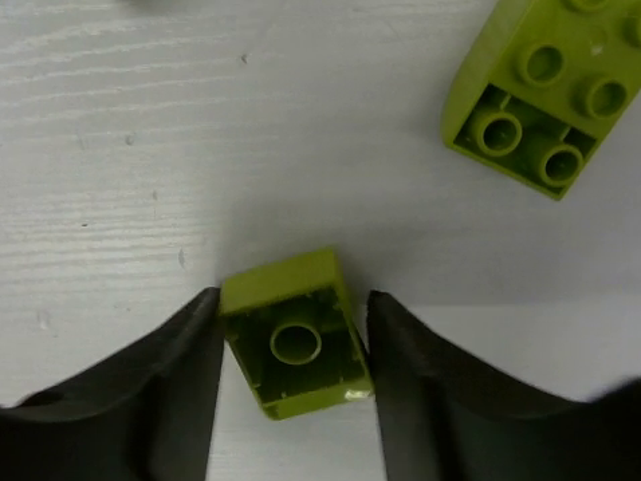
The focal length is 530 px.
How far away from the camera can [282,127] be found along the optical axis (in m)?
0.132

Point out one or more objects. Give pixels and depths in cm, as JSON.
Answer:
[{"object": "small lime green lego", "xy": [294, 336], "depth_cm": 14.1}]

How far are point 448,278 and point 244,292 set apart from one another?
0.190 ft

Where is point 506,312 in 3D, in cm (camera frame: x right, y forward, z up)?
(5.4, 15.8, -2.1)

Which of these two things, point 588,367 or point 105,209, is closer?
point 105,209

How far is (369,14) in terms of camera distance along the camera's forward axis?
0.396ft

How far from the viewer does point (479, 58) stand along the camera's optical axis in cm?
11.7

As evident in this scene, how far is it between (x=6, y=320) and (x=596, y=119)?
0.542 ft

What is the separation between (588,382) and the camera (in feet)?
0.560

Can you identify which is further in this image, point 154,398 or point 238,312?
point 238,312

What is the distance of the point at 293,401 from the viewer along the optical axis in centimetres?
14.4

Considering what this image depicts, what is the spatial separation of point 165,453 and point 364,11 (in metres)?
0.101

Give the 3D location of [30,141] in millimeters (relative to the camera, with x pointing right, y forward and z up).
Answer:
(-74, 130, 25)

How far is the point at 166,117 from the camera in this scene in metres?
0.129

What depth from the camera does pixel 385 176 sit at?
13.8 cm

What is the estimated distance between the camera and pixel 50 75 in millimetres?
124

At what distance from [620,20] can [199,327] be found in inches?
4.17

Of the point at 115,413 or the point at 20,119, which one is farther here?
the point at 20,119
